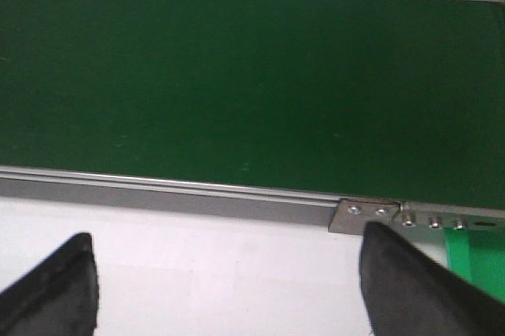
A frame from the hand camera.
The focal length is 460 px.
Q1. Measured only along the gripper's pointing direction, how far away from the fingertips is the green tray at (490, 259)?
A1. The green tray at (490, 259) is 16.8 cm ahead.

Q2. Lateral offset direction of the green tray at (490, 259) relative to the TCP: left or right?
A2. Going by the photo, right.

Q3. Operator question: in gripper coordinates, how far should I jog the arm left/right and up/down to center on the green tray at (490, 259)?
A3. You'd move 17.5 cm right and 11.7 cm down.

